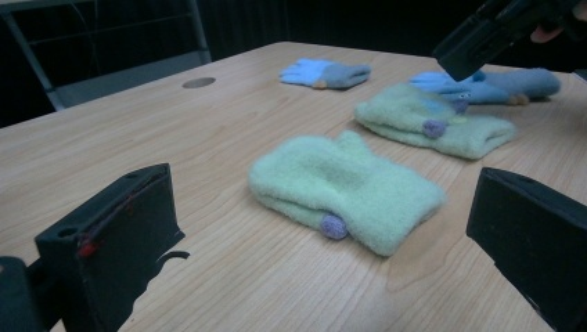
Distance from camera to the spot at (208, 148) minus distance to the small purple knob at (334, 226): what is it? Looks like 11.0 centimeters.
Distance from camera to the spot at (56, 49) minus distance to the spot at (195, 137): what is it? Looks like 94.1 centimeters.
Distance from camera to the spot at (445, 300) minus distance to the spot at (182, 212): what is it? Looks like -6.9 centimeters.
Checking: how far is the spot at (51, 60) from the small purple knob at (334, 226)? approx 156.4 centimeters
